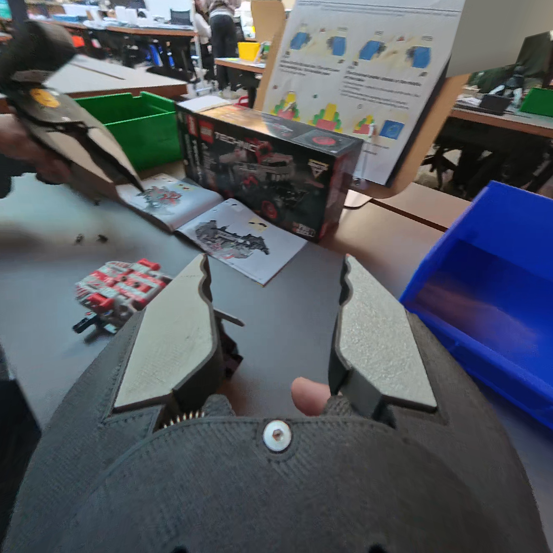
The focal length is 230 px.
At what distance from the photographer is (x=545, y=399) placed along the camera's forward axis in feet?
0.638

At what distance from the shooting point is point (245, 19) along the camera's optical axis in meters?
3.822

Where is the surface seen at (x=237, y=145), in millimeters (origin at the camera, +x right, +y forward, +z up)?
(-62, 369, 209)

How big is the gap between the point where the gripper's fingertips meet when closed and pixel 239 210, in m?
0.297

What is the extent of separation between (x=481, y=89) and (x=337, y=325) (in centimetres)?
220.0

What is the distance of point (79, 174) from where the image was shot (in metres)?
0.306

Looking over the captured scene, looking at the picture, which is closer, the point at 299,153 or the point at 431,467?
the point at 431,467

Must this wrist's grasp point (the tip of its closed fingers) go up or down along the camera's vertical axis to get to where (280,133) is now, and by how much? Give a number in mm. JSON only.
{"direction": "up", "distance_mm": 195}

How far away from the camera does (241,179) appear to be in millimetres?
407

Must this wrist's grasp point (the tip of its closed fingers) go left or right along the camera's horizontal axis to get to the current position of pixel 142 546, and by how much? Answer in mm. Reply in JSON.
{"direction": "left", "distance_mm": 21}

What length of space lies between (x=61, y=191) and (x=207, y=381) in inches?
23.08

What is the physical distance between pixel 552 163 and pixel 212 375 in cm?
211.4

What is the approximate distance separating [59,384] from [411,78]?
59.1 cm

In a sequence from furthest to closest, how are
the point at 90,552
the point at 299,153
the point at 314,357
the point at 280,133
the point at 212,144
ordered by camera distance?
the point at 212,144 > the point at 280,133 > the point at 299,153 > the point at 314,357 > the point at 90,552

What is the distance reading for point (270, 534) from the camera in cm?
3.8

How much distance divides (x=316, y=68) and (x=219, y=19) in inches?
165.74

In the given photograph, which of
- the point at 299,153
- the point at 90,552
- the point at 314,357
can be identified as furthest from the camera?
the point at 299,153

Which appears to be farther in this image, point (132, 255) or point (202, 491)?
point (132, 255)

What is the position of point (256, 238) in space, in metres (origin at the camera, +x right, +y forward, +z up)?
(-0.034, 0.392, 0.064)

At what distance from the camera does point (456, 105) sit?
1.278 metres

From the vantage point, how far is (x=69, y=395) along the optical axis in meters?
0.061

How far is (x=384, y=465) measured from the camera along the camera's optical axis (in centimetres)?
4.6

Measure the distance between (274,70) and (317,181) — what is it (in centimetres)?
29.1

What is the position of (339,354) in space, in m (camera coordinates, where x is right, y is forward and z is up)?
(0.020, 0.073, -0.024)

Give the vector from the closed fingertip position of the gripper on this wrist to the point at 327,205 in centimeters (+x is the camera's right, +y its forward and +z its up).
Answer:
(7.5, 18.8, 9.0)

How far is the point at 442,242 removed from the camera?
24.7 centimetres

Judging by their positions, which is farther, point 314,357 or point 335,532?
point 314,357
